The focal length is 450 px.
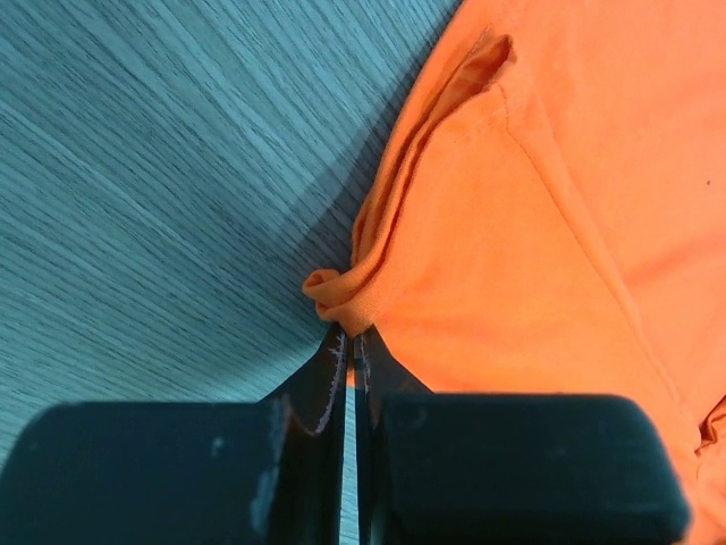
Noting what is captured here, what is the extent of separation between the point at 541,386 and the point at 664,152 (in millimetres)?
124

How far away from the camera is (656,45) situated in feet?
0.601

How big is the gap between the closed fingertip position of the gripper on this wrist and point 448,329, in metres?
0.040

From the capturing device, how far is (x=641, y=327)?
23.8cm

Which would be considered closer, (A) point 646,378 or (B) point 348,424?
(B) point 348,424

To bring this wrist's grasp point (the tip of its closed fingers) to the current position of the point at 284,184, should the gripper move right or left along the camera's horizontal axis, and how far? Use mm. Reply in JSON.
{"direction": "left", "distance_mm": 19}

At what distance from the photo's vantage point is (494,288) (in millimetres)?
176

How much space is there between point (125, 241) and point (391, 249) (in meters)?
0.075

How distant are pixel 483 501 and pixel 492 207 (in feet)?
0.482

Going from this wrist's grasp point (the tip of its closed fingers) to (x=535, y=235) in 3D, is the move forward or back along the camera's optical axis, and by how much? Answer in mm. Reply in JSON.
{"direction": "forward", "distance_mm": 30}

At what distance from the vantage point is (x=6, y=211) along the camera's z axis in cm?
9.8

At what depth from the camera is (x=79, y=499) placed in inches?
1.15

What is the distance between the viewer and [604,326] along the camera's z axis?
22.0 centimetres

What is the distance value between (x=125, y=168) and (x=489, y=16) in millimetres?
119

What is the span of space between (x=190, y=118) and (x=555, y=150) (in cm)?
13.2

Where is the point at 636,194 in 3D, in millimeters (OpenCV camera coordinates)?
(128, -37, 206)

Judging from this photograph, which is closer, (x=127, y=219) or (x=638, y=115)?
(x=127, y=219)

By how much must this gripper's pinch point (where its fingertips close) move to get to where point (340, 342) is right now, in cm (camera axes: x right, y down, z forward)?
(-0.3, 0.0, -3.0)

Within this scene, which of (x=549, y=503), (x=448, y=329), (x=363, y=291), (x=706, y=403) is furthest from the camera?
(x=706, y=403)

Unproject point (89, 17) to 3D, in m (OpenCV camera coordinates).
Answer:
(-0.059, -0.055, 0.094)

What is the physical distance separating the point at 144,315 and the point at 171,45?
68 mm

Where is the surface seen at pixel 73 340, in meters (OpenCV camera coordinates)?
(-0.074, 0.017, 0.112)

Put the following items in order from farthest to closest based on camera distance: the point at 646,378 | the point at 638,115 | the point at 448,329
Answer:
1. the point at 646,378
2. the point at 638,115
3. the point at 448,329

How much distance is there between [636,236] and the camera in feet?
0.705

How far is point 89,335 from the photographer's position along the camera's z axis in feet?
0.373

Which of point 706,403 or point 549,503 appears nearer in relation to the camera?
point 549,503

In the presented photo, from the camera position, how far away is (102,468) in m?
0.030
